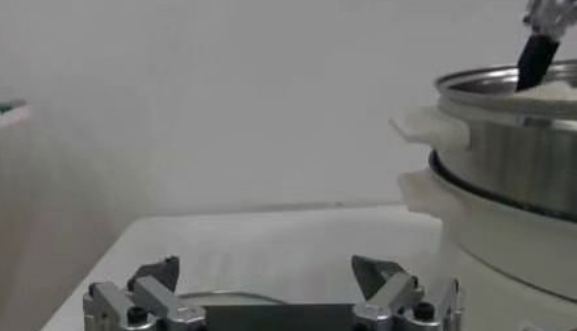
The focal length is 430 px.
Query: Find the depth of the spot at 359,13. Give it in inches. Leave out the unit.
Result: 24.6
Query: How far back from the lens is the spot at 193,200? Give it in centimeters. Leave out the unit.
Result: 70.9
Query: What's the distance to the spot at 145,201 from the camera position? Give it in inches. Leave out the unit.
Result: 28.0
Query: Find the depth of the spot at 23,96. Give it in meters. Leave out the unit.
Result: 0.659
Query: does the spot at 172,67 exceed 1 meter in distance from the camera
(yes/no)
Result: no
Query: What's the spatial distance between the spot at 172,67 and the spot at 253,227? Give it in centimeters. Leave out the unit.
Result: 27.2
